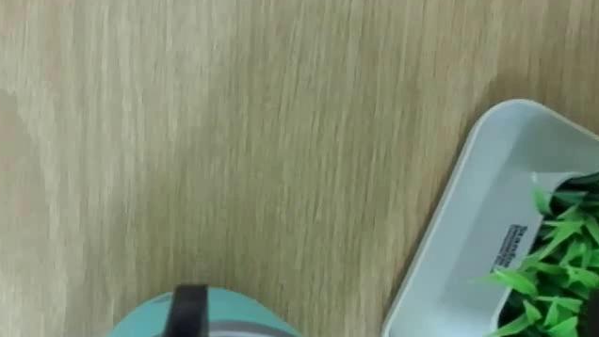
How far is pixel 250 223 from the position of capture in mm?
287

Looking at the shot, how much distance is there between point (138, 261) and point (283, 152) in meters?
0.075

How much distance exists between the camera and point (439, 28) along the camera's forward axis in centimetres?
31.0

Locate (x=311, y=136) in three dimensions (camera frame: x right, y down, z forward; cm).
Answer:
(0.5, -1.3, 29.5)

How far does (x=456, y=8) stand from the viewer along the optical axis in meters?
0.312

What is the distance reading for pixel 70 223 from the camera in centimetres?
27.1

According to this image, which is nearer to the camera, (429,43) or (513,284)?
(513,284)

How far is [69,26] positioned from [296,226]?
4.78 inches

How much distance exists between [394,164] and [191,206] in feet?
0.293

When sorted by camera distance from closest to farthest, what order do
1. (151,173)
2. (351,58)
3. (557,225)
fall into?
(557,225) → (151,173) → (351,58)

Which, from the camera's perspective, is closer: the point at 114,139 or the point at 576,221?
the point at 576,221

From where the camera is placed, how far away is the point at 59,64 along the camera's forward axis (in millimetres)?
274

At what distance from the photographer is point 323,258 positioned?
29.3 centimetres

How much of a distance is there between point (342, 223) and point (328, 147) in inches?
1.30

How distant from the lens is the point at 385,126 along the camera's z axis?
0.991 ft

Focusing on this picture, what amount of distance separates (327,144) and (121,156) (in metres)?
0.085

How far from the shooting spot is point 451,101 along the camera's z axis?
1.015 ft

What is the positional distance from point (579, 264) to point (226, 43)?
0.159 m

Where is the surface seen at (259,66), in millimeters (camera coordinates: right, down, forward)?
(-17, -42, 291)

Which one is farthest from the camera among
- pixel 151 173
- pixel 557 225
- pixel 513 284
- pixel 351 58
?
pixel 351 58

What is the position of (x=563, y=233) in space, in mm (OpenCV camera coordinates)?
(88, 22, 234)

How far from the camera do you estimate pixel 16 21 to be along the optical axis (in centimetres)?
27.1

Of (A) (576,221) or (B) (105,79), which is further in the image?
(B) (105,79)
